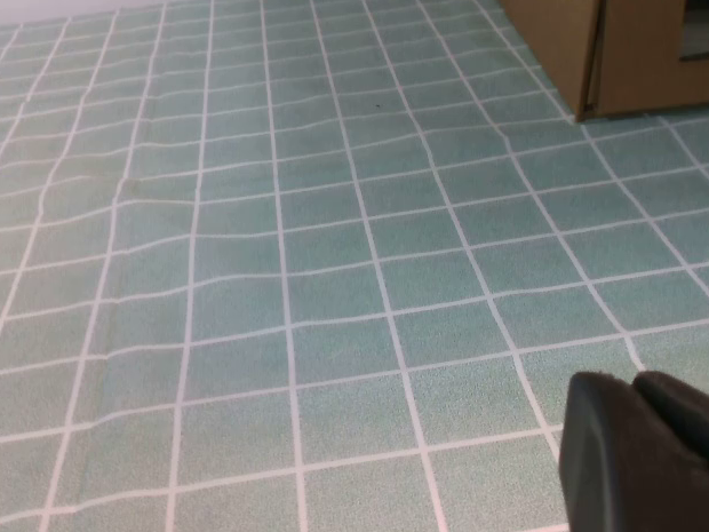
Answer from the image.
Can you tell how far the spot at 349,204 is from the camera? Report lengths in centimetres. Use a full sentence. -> The spot at 349,204 appears at a camera distance of 39.9 cm.
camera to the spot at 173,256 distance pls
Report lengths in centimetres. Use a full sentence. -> The camera sees the spot at 173,256 at a depth of 37.7 cm.
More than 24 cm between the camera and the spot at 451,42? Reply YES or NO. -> YES.
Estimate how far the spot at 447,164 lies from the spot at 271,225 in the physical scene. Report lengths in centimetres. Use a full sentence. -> The Euclidean distance from the spot at 271,225 to the spot at 447,164 measures 11.5 cm.
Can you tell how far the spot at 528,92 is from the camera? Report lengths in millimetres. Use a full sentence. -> The distance between the lens and the spot at 528,92 is 484 mm.
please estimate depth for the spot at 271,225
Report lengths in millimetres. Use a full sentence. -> The spot at 271,225 lies at roughly 390 mm from the camera.
